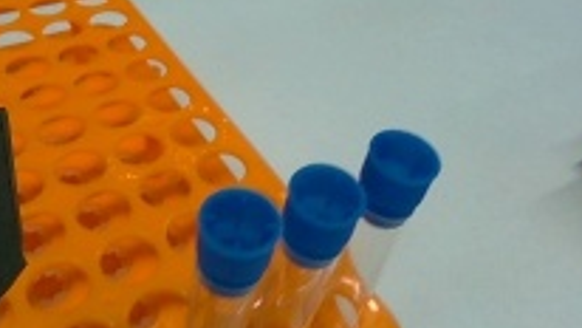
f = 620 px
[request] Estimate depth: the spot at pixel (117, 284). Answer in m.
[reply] Along the camera's viewing axis, the spot at pixel (117, 284) is 0.186 meters out.
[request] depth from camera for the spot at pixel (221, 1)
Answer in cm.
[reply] From the lens, the spot at pixel (221, 1) is about 40.5 centimeters away.
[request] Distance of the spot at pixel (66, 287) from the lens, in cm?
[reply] In camera coordinates, the spot at pixel (66, 287) has a depth of 18.8 centimeters.
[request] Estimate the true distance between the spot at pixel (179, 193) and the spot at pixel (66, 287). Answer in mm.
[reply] Going straight from the spot at pixel (179, 193) to the spot at pixel (66, 287) covers 52 millimeters.
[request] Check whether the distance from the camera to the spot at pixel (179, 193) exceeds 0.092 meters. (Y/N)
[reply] Y.
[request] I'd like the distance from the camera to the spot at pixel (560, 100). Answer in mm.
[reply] The spot at pixel (560, 100) is at a depth of 370 millimeters.
